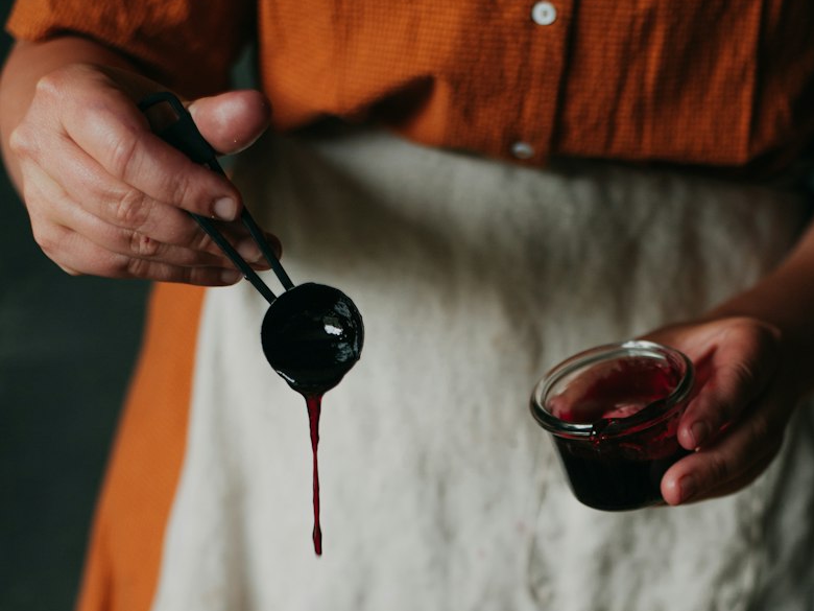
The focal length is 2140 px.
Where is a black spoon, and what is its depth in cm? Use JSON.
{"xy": [295, 312], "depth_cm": 92.6}
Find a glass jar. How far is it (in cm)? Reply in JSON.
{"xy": [616, 421], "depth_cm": 92.6}
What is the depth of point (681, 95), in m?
1.13
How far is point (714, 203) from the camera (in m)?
1.24
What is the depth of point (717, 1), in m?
1.09
